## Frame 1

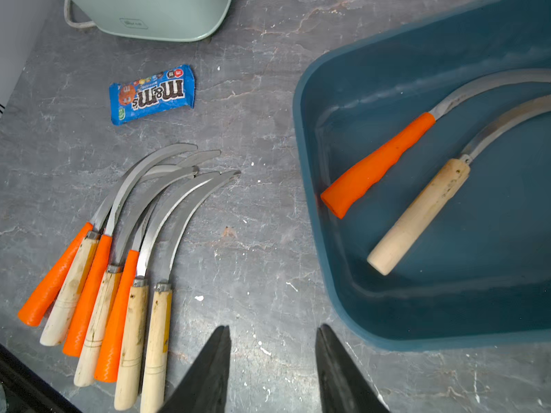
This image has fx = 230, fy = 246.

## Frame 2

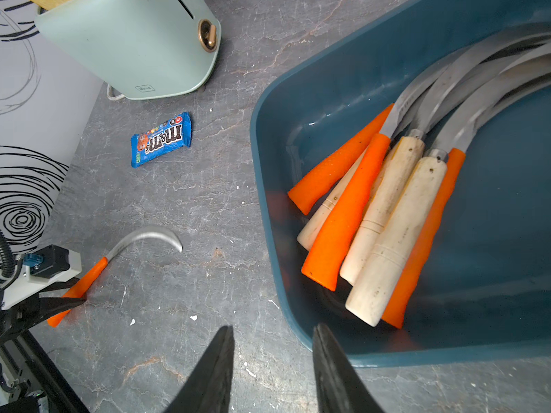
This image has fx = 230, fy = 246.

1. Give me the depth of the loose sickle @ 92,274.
39.5cm
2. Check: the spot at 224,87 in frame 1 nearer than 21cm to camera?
no
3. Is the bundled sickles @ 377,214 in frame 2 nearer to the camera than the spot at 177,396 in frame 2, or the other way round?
the spot at 177,396 in frame 2
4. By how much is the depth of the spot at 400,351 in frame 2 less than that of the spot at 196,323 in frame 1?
13.1cm
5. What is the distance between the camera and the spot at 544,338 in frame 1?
15.8cm
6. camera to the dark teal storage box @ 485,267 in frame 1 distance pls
22.7cm
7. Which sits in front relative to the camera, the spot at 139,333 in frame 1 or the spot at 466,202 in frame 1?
the spot at 466,202 in frame 1
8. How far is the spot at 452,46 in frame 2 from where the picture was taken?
23.1cm
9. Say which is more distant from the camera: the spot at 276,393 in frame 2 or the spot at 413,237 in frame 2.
the spot at 276,393 in frame 2
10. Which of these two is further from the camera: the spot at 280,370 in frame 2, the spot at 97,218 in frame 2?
the spot at 97,218 in frame 2
